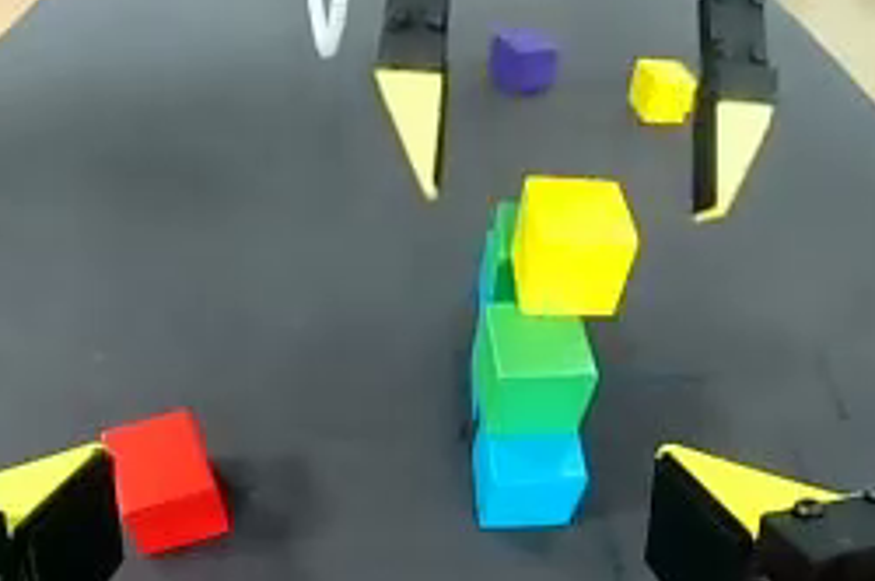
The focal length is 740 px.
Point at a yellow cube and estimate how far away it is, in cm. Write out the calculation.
Pixel: (579, 232)
Edge pixels: (573, 313), (580, 180)
Apparent size = √((580 − 573)² + (313 − 180)²) = 133 px
Actual size ≈ 4.0 cm
Distance from the camera = focal length × actual size / apparent size = 740 × 4.0 / 133 = 22.3 cm
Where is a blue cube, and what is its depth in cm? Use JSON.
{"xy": [533, 477], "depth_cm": 20.8}
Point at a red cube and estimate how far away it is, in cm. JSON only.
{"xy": [166, 488], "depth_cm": 19.1}
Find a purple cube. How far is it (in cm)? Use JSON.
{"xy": [523, 57], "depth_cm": 44.0}
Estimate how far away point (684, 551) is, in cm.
8.9
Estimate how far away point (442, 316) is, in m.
0.298
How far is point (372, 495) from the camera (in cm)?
22.9
